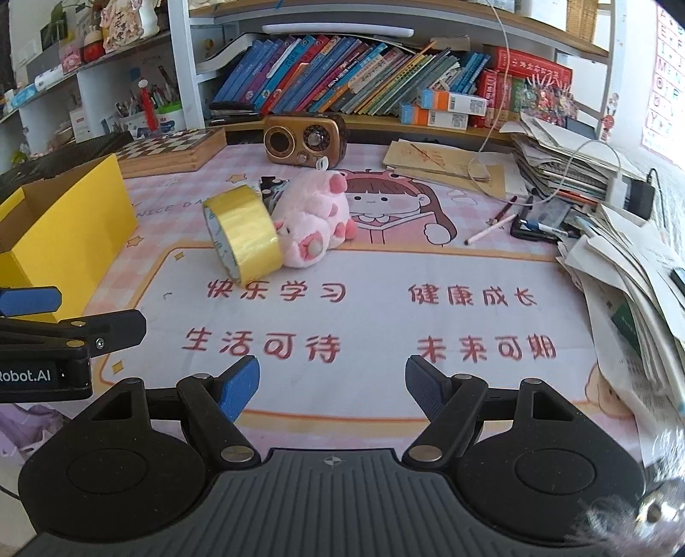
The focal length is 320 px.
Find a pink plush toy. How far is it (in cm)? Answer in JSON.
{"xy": [312, 221], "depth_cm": 29.0}
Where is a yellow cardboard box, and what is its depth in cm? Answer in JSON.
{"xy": [65, 227], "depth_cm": 24.3}
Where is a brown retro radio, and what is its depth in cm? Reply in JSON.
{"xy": [298, 140], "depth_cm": 47.2}
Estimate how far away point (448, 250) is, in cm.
33.6
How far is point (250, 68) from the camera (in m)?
0.579
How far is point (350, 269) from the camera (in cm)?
31.6
